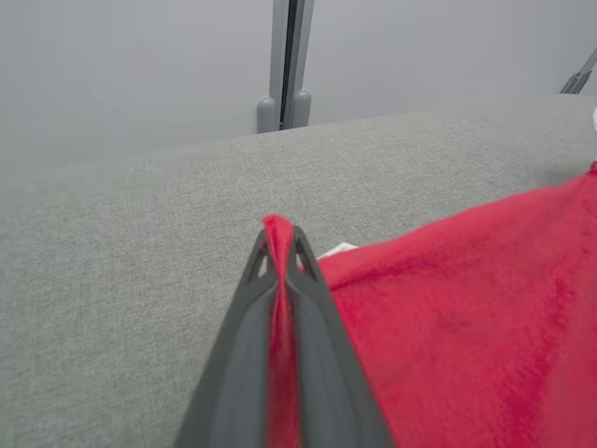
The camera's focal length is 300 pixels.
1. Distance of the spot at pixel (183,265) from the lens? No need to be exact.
17 cm
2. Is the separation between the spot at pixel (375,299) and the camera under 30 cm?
yes
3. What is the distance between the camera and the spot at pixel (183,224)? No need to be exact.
20 cm
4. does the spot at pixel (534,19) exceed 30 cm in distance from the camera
yes
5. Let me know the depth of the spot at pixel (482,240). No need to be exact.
19 cm
